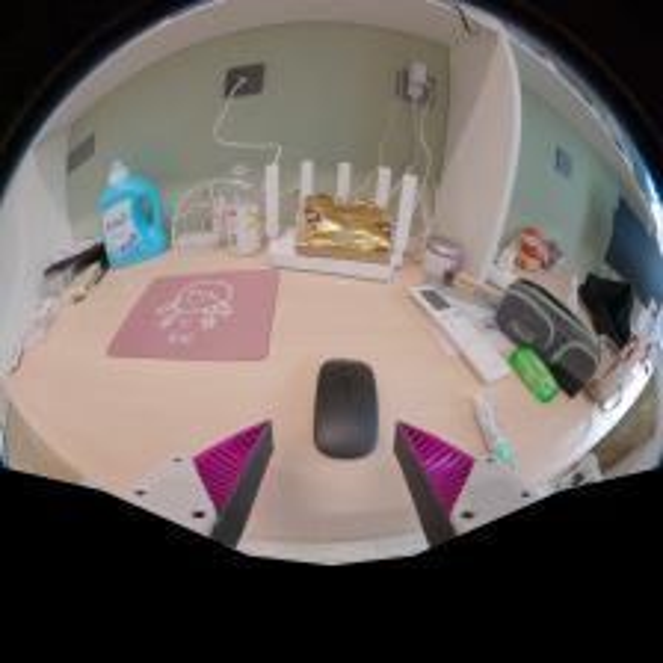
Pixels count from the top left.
1. To correct an aim that landed on the blue detergent bottle near (128, 238) when the black mouse was the target, which way in the image should it move, left or right?
Right
2. Which of the black mouse or the blue detergent bottle near (128, 238) could the wrist camera touch with a longer straight move?
The blue detergent bottle
3. Applying a synthetic depth-of-field filter focused right near the lens, which would lose more detail, the white router or the black mouse?
The white router
4. If a robot told to pick up whichever of the blue detergent bottle near (128, 238) or the white router is on the left grabbed the wrong one, which did it grab?
The white router
5. Treating the image as a 2D array with row 0 at the bottom, is the black mouse in a higher-numbered row than the blue detergent bottle near (128, 238)?
No
